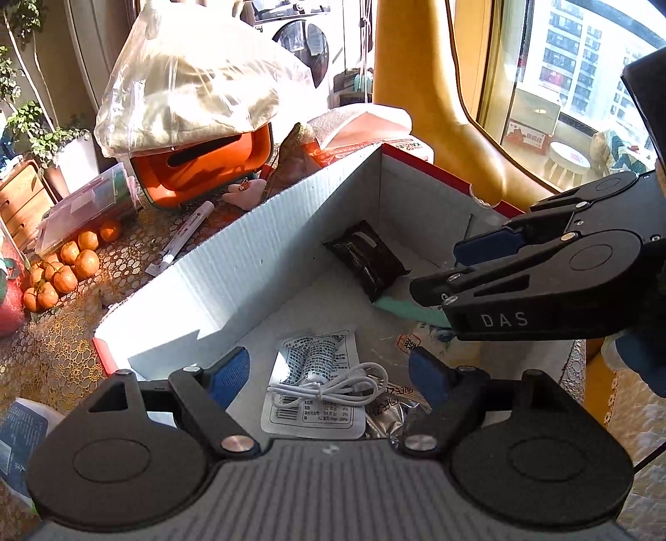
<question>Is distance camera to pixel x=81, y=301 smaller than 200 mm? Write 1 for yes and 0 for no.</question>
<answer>0</answer>
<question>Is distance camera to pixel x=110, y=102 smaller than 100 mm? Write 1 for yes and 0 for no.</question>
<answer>0</answer>
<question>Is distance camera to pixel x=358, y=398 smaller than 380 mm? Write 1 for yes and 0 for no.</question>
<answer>1</answer>
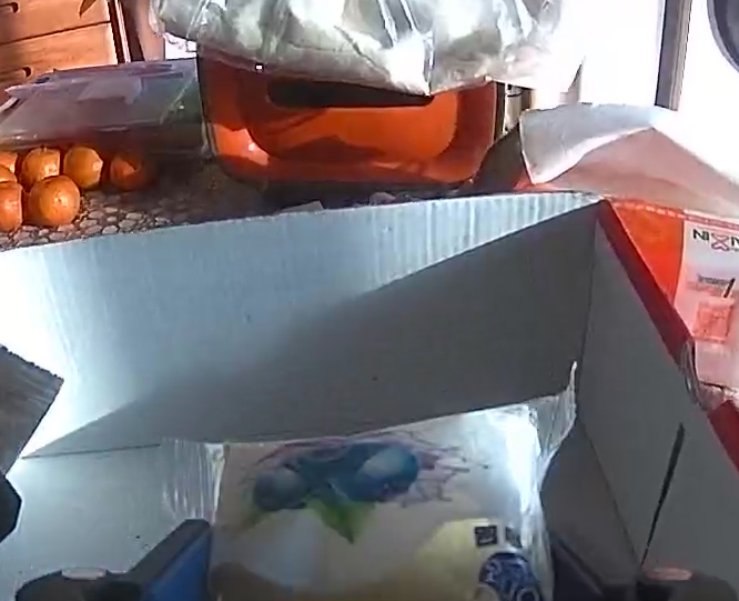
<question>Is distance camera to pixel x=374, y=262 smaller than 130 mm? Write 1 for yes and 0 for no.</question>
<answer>0</answer>
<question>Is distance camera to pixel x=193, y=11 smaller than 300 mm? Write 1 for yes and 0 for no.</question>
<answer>0</answer>
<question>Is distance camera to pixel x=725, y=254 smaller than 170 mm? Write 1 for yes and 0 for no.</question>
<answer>0</answer>
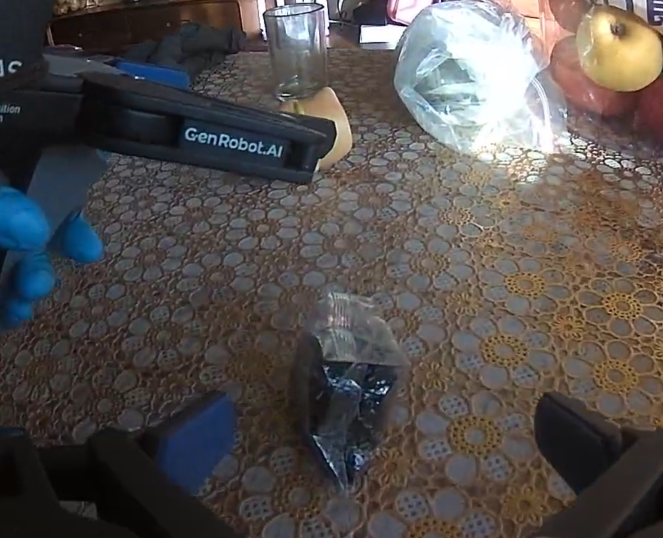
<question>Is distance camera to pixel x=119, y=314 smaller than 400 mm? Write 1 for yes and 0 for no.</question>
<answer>1</answer>
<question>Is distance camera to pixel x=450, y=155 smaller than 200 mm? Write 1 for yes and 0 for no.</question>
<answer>0</answer>
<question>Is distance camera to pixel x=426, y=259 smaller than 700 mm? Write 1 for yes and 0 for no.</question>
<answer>1</answer>
